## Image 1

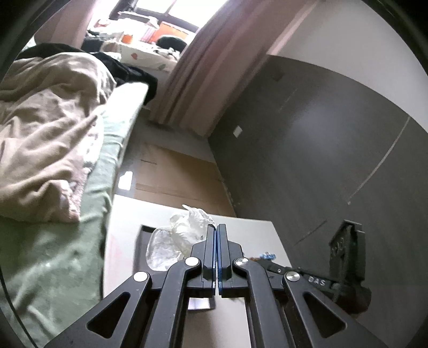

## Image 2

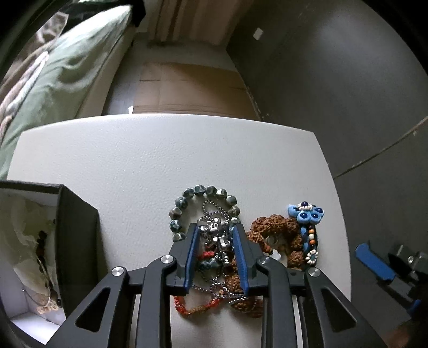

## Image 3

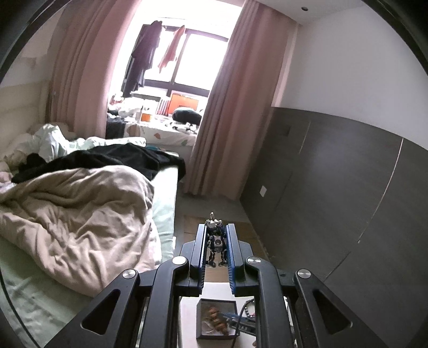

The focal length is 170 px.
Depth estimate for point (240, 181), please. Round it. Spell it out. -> One hundred eighty-five centimetres
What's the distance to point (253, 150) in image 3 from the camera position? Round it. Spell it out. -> One hundred seventy-one centimetres
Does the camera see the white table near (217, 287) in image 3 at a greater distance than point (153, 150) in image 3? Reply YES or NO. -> NO
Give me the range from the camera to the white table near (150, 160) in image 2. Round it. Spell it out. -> Thirteen centimetres
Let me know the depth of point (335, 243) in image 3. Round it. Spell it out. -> Sixty-nine centimetres
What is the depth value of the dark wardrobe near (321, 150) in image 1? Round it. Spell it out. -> Seventy-one centimetres
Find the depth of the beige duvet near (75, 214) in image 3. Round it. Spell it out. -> Forty-four centimetres
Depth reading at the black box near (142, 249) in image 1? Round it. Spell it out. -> Twenty centimetres
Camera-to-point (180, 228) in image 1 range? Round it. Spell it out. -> Fourteen centimetres
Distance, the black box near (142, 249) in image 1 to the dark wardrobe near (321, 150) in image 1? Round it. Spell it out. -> Eighty-seven centimetres
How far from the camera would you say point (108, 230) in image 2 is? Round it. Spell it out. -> Ten centimetres
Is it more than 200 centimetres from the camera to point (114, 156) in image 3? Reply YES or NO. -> NO
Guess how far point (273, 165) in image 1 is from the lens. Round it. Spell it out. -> Ninety-seven centimetres
